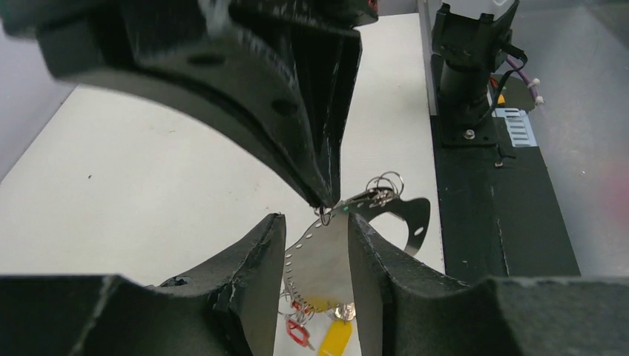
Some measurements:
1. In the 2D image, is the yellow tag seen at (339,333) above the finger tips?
no
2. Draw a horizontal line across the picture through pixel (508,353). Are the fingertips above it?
yes
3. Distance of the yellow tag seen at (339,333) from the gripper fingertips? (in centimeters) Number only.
21.7
